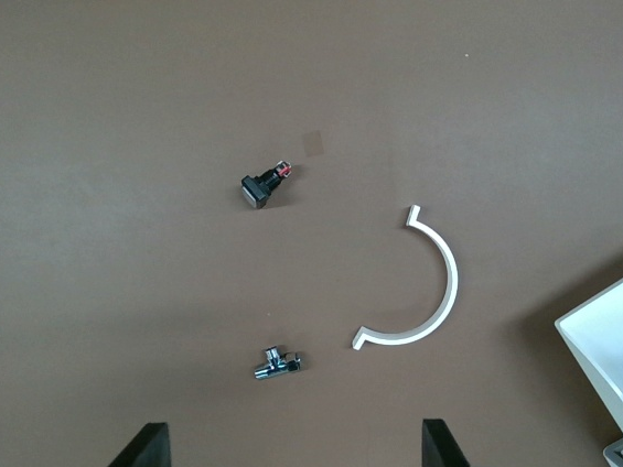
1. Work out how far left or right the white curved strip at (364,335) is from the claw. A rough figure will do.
That's 6 cm to the right.
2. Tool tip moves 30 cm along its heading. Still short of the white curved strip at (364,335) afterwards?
Yes.
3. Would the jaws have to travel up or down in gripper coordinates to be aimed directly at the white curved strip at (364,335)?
The gripper should go down.
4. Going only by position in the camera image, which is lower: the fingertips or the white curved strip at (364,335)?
The fingertips are lower in the camera image.
